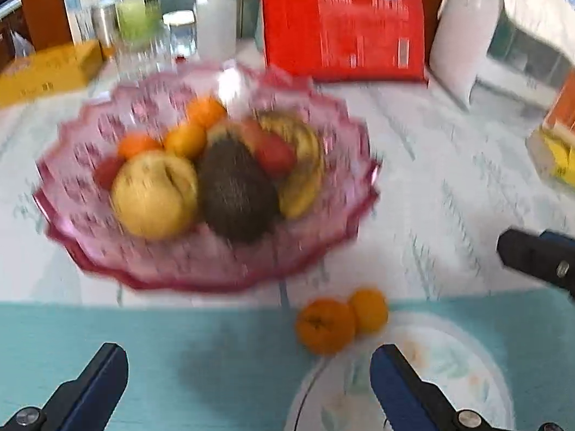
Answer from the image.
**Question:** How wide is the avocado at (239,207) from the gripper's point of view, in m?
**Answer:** 0.071 meters, roughly.

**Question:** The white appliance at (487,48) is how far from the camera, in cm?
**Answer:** Estimated at 32.6 centimeters.

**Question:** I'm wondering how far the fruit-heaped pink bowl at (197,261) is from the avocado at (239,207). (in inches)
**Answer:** I'd say 1.9 inches.

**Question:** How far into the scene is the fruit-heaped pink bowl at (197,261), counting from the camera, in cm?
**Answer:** Estimated at 23.7 centimeters.

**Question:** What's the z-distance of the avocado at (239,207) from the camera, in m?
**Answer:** The avocado at (239,207) sits about 0.225 meters away.

